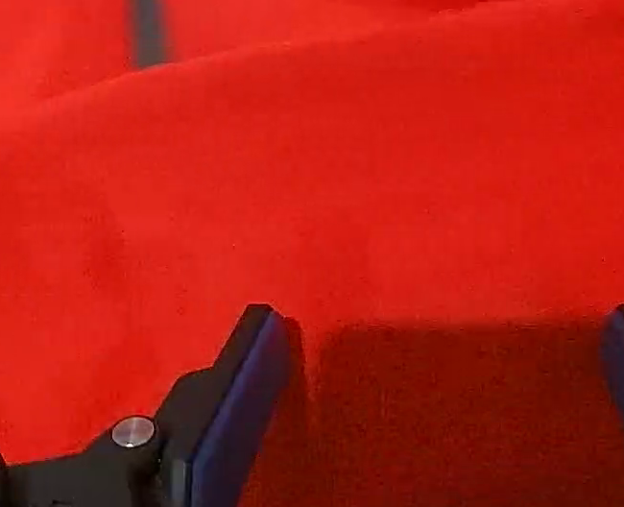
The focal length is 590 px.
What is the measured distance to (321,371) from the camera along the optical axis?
0.433 feet

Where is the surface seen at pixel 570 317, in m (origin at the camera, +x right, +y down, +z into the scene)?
(0.056, 0.015, 0.120)

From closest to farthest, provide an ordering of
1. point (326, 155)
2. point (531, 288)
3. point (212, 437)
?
point (212, 437) → point (531, 288) → point (326, 155)

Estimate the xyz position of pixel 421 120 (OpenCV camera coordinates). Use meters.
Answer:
(0.027, -0.033, 0.141)

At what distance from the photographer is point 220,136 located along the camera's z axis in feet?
0.508

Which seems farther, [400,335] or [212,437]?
[400,335]

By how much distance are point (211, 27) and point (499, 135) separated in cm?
8.7

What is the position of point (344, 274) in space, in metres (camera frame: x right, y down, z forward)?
(0.007, 0.005, 0.137)

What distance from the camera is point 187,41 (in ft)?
0.527

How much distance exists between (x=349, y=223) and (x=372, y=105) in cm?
3.2

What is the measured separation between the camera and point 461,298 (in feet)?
0.420

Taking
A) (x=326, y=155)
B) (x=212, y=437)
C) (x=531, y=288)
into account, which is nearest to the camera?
(x=212, y=437)

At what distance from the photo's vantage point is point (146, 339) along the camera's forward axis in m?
0.151

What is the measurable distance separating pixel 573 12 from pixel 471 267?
0.234ft

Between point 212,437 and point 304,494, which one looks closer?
point 212,437

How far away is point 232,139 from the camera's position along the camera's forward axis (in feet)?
0.506

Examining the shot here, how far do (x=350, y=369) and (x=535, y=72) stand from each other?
8.4 centimetres

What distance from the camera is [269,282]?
0.467 feet

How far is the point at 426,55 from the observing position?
0.473ft

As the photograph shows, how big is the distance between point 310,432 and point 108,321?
6.3 cm

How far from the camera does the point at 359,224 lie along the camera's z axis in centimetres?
14.0

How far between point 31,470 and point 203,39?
0.123 meters

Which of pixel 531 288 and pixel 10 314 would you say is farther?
pixel 10 314
